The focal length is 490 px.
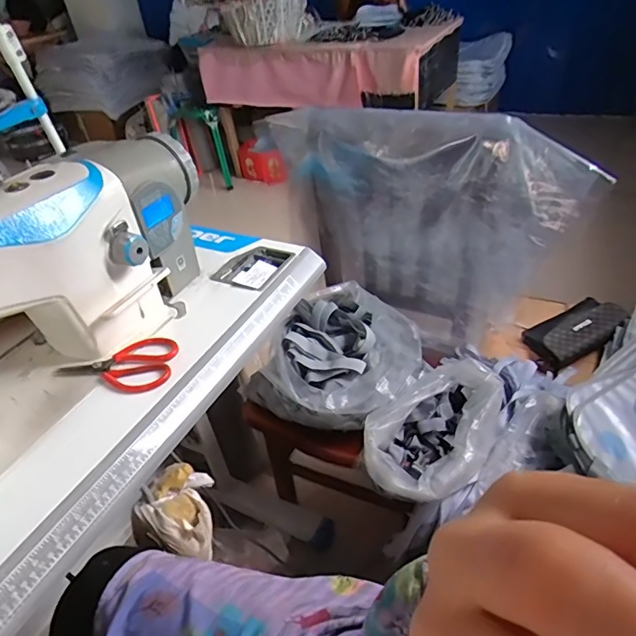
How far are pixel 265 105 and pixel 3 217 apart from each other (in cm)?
227.8

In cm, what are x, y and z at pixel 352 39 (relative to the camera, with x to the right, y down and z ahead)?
(16.2, -128.9, 227.8)

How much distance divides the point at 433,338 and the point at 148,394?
67.5cm

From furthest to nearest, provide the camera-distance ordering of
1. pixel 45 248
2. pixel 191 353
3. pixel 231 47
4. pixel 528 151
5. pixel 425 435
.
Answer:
1. pixel 231 47
2. pixel 425 435
3. pixel 528 151
4. pixel 191 353
5. pixel 45 248

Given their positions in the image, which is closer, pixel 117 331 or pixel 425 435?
pixel 117 331

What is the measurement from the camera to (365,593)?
0.534 m

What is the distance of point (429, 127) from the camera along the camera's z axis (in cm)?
89.6

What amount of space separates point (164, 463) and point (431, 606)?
3.213 ft

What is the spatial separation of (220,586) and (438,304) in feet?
2.366

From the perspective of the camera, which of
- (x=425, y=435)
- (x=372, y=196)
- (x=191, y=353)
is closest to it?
(x=191, y=353)

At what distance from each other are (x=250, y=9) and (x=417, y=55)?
803 millimetres

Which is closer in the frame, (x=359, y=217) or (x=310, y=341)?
(x=310, y=341)

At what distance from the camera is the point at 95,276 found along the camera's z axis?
625 millimetres

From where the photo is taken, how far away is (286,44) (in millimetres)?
2281

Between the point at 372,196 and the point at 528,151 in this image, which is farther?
the point at 372,196

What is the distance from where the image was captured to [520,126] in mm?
810

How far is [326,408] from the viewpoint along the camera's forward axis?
831 mm

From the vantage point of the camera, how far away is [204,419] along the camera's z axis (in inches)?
43.57

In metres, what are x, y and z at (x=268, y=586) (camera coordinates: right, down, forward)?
(-0.057, 0.309, 0.563)

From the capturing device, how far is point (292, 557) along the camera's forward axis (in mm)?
1136

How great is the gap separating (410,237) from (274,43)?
5.740 feet

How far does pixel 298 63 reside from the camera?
2306 millimetres

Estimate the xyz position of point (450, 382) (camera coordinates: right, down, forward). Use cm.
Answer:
(24.8, 12.0, 91.1)
